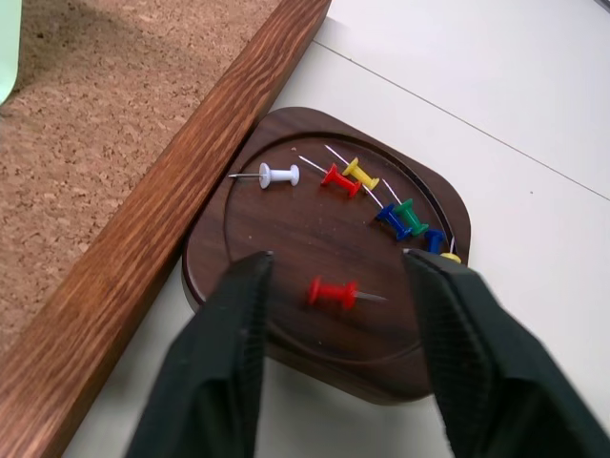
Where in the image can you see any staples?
I don't see any staples in this image.
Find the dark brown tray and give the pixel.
(x=238, y=229)
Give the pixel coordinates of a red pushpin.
(x=334, y=292)
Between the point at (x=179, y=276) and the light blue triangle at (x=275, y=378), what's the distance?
I can't spot any light blue triangle.
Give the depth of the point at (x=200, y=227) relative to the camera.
4.3 inches
